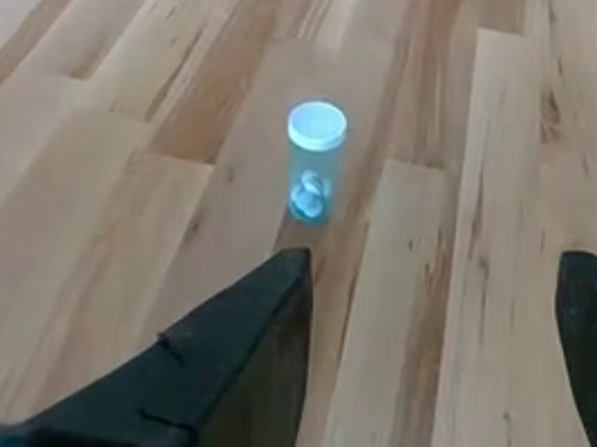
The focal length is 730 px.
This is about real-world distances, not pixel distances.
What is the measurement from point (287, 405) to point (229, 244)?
0.275 m

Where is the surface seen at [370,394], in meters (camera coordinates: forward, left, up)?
(0.316, -0.031, -0.073)

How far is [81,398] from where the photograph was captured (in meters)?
0.066

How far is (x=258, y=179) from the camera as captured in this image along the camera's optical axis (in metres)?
0.390

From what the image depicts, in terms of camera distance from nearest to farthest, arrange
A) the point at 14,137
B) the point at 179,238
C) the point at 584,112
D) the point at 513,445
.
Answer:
the point at 513,445 < the point at 179,238 < the point at 14,137 < the point at 584,112

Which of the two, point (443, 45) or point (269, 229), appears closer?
point (269, 229)

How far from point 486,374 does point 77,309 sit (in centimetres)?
18.4

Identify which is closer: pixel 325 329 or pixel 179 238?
pixel 325 329

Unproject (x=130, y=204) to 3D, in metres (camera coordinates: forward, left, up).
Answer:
(0.377, 0.083, 0.010)

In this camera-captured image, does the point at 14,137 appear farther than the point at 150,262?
Yes

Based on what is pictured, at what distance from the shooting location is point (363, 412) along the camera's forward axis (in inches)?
12.23

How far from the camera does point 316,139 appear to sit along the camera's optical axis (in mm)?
327

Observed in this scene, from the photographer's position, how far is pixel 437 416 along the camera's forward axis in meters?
0.310

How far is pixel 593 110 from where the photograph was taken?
43.7 centimetres

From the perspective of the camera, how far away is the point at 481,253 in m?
0.364

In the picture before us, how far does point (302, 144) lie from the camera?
32.8 cm

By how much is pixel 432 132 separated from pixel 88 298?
20.7 cm

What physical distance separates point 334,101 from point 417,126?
0.052 metres

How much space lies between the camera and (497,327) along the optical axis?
0.337 metres

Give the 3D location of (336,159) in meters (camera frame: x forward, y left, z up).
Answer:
(0.341, -0.019, 0.030)

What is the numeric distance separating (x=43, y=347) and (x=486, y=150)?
250 millimetres

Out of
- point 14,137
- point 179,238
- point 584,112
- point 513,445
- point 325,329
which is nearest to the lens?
point 513,445

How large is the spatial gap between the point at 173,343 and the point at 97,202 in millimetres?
313
